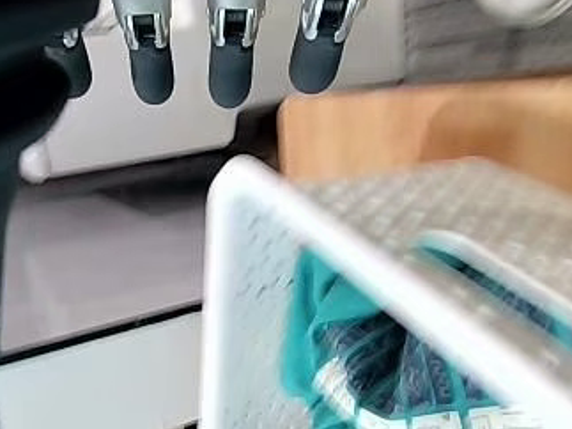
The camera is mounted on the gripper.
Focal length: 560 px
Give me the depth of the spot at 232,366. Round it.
It's 13 in away.
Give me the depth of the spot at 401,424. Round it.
It's 9 in away.
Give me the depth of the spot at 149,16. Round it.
It's 6 in away.
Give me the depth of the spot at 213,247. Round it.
It's 11 in away.
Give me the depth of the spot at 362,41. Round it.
It's 35 in away.
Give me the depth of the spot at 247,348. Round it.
It's 13 in away.
